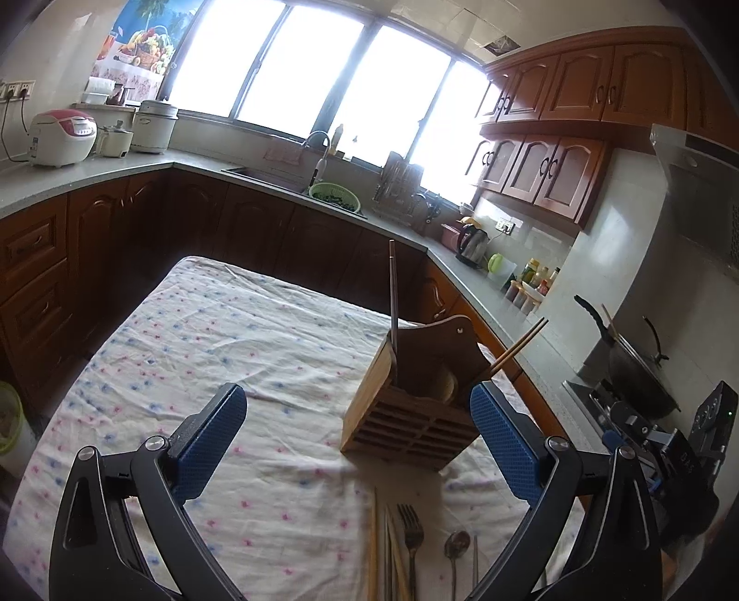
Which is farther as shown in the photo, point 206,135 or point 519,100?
point 206,135

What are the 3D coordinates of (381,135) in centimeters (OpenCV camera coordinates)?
(19.0, -121.8, 180.9)

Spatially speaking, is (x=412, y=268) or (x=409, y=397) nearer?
(x=409, y=397)

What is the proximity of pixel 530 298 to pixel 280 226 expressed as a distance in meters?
1.223

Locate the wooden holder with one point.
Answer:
(418,393)

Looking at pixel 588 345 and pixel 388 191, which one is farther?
pixel 388 191

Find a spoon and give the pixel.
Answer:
(456, 548)

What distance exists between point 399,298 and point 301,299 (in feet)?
3.425

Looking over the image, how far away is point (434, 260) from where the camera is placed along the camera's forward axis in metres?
1.336

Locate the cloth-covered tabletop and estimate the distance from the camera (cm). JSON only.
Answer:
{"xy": [208, 333], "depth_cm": 37.1}

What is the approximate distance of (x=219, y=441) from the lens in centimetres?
8.3

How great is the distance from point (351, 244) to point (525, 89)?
1394mm

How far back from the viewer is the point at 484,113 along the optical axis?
1469mm

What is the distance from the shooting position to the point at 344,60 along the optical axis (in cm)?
150.8

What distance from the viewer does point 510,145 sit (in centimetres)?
133.6

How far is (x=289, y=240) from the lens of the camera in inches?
54.13

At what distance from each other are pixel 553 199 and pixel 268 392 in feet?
4.301

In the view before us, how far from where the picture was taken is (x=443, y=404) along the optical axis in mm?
262

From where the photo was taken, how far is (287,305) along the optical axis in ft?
1.712

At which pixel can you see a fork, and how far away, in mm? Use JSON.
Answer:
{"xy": [411, 532], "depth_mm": 227}

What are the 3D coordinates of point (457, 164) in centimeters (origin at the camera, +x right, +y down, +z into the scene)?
(79.0, -107.3, 191.7)
